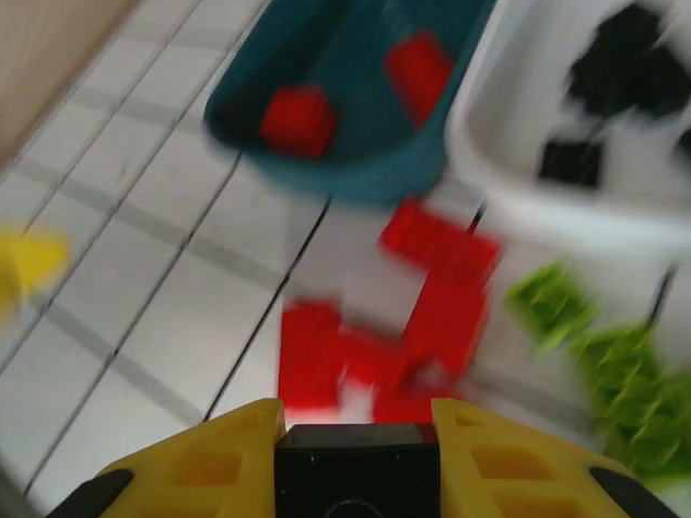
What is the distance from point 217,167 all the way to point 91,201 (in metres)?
0.136

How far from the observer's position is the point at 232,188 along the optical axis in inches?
13.45

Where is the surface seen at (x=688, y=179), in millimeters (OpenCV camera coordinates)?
(180, -42, 225)

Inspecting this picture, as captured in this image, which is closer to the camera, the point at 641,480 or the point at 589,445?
the point at 641,480

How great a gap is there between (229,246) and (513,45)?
0.752 feet

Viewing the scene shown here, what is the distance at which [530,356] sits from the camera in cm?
21.7

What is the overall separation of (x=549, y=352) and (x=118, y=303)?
30.1 cm

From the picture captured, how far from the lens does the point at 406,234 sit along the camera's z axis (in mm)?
248

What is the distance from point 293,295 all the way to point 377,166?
10.6cm

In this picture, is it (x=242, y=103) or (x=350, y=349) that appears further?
(x=242, y=103)

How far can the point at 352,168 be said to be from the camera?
0.729ft

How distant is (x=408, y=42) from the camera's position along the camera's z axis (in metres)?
0.306

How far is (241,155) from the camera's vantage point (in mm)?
258

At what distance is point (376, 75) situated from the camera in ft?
1.101

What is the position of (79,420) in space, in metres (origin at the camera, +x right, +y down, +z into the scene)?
(-0.185, 0.112, 0.296)

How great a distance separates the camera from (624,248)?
0.206 m

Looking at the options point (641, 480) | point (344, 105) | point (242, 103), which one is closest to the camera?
point (641, 480)

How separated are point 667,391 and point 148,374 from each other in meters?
0.294

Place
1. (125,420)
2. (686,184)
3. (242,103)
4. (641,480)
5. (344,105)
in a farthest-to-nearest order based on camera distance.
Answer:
1. (344,105)
2. (242,103)
3. (125,420)
4. (686,184)
5. (641,480)

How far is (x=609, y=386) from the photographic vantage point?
0.603 feet

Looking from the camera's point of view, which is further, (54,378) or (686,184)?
(54,378)

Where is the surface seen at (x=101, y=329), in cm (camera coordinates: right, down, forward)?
(-18.6, 5.4, 32.5)

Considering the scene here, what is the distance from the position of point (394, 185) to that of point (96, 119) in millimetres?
375
